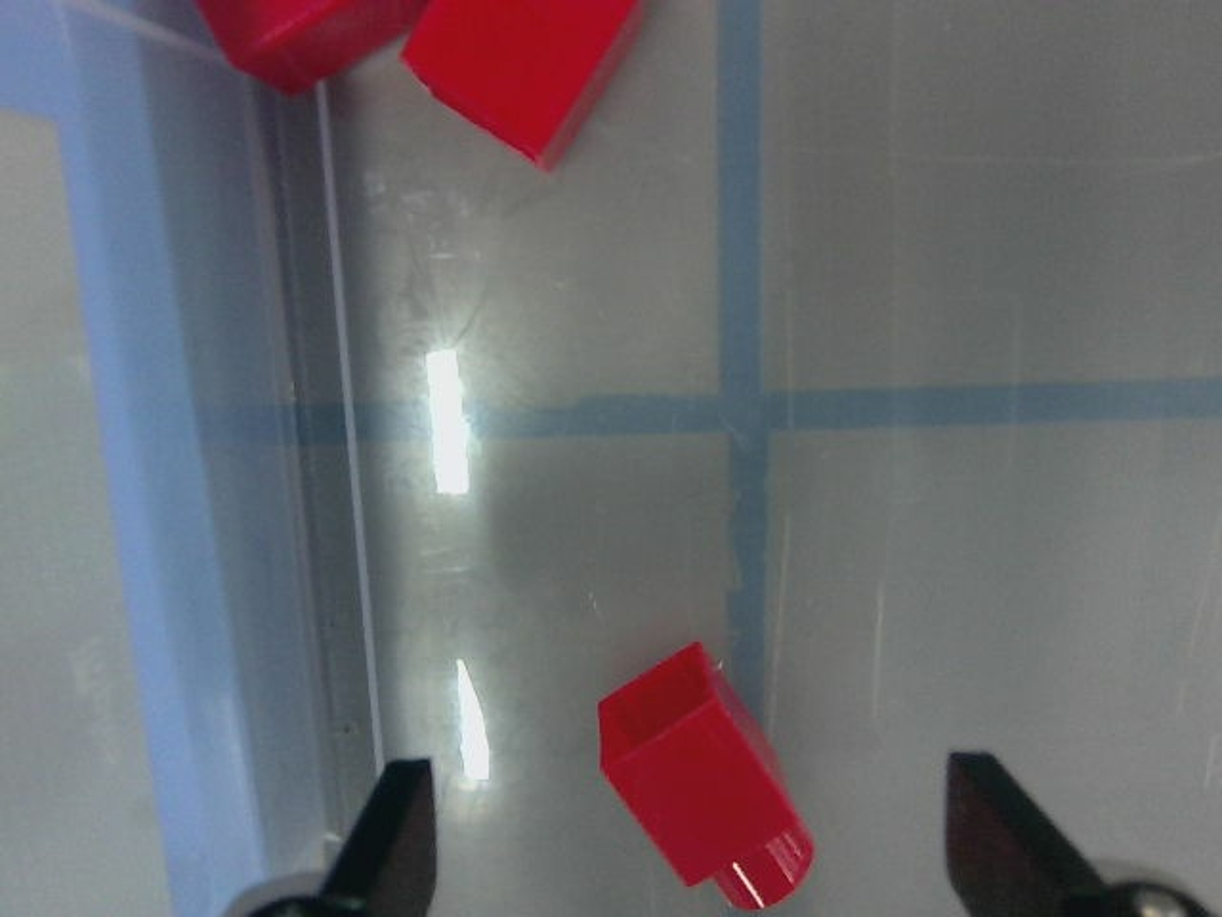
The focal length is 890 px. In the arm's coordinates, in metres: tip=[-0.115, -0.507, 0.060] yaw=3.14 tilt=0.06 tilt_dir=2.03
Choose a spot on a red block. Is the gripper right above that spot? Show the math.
Red block: pixel (690, 759)
Going straight down, the gripper lands at: (657, 632)
Offset right in the picture ≈ 0.004 m
Offset up in the picture ≈ -0.013 m
Picture right, in the arm's axes = (cos(yaw), sin(yaw)) = (cos(3.14), sin(3.14)) = (-1.000, 0.002)
Picture up, in the arm's axes = (-sin(yaw), cos(yaw)) = (-0.002, -1.000)
Move = offset right × picture right + offset up × picture up = 0.004 × (-1.000, 0.002) + (-0.013) × (-0.002, -1.000) = (-0.004, 0.013) m
Target = tip + move = (-0.115, -0.507) + (-0.004, 0.013) = (-0.119, -0.494) m
Distance to move = √((-0.004)² + 0.013²) = 0.014 m
Lined up (within 0.02 m)? 0.014 < 0.02, so yes
